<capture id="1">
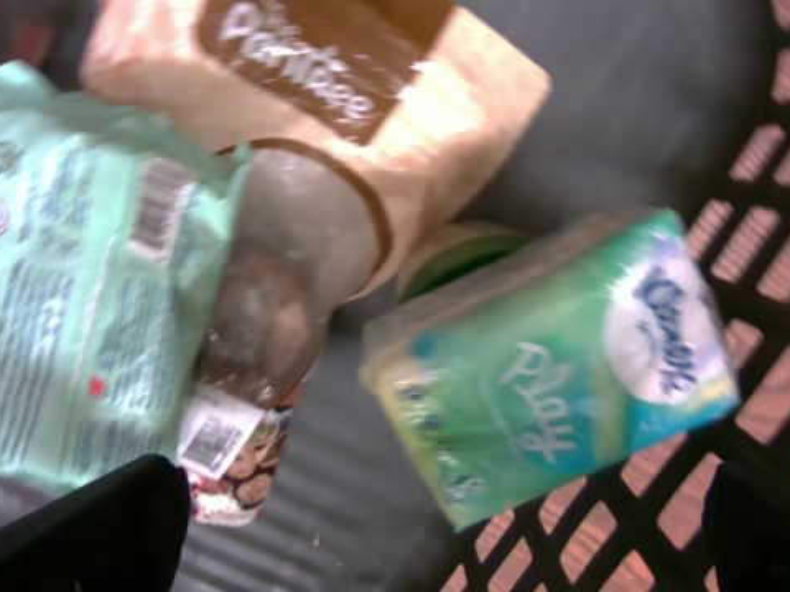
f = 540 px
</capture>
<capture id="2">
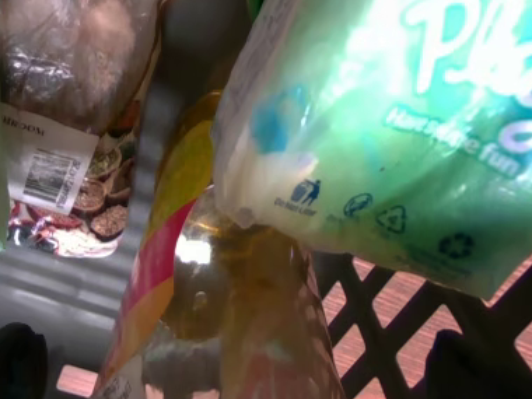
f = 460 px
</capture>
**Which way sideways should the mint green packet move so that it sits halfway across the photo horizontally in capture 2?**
Left.

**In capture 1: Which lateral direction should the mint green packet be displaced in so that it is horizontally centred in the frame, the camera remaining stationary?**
Right.

